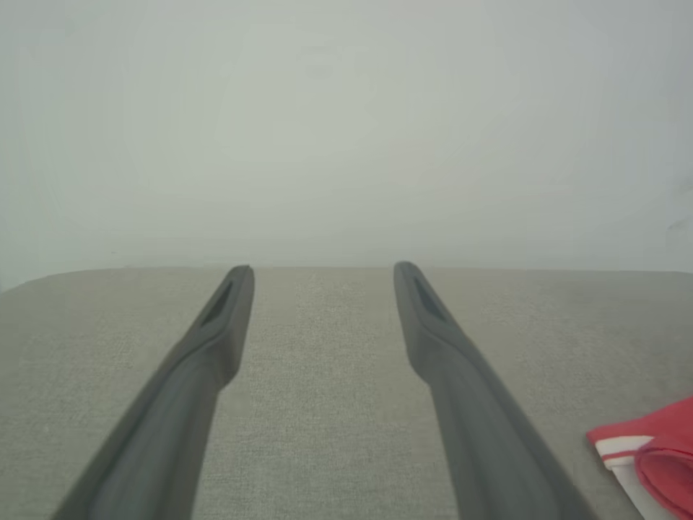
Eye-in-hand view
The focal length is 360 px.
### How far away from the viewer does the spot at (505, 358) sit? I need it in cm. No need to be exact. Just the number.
33

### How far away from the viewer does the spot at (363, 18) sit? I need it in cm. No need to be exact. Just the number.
51

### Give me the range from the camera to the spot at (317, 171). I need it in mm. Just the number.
610

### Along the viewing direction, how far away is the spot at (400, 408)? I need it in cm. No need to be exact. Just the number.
28

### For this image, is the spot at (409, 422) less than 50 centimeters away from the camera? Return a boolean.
true

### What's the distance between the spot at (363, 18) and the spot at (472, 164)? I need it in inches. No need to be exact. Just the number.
12

